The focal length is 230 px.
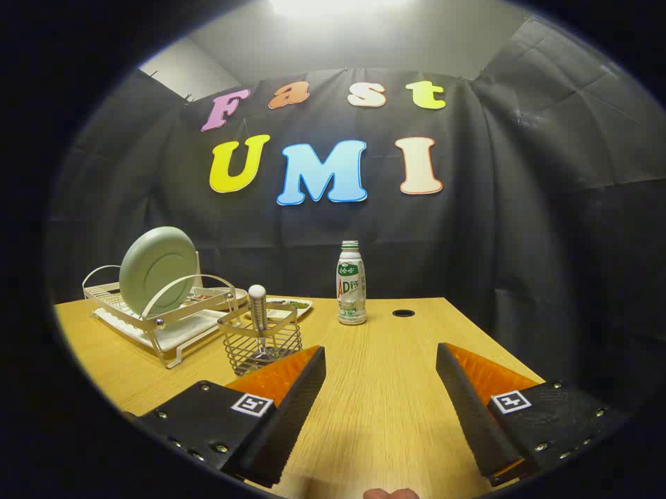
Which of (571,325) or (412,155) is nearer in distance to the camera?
(571,325)

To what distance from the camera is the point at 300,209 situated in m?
0.856

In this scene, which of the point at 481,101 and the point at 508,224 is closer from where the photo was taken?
the point at 508,224

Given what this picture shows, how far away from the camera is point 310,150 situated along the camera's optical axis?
860 millimetres

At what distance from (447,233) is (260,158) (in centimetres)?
84.2

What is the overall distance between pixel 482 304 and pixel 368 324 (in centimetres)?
53.3

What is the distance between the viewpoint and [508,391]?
59mm

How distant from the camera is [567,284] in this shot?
388mm

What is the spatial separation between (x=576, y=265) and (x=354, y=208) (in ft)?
2.565

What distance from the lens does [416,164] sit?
31.00 inches

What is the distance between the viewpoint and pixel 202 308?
0.342m

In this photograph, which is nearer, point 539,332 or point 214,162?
point 539,332

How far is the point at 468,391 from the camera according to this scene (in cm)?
7.0

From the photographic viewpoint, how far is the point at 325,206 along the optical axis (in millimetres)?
840

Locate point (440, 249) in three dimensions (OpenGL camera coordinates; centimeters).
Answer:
(38.2, 0.2, -75.5)

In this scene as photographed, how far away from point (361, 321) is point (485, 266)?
0.556 metres

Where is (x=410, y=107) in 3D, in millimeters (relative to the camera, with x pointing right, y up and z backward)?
(297, 745, -804)

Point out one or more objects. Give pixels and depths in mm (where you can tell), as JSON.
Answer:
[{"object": "pale green plate", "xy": [158, 269]}, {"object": "white drink bottle", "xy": [351, 283], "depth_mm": 462}, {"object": "white wire dish rack", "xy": [164, 321]}, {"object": "small wire basket", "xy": [262, 344]}, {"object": "flat tray", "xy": [293, 306]}, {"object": "spoon", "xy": [256, 306], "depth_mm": 190}]
